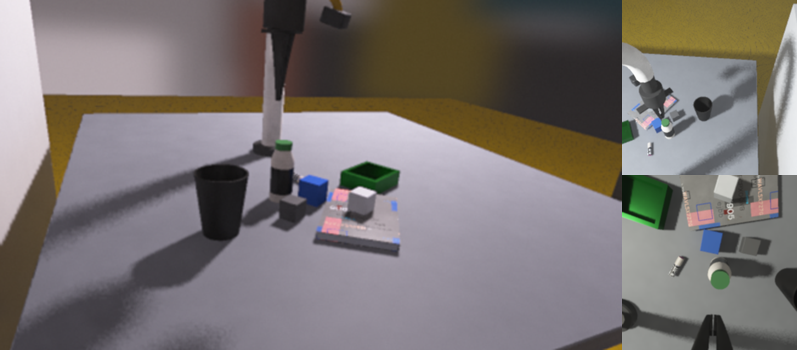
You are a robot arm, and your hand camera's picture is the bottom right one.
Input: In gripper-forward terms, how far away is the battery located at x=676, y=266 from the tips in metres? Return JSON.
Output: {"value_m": 0.162}
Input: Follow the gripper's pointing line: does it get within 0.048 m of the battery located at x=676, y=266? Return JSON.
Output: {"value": false}
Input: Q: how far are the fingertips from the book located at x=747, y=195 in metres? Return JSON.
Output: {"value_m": 0.236}
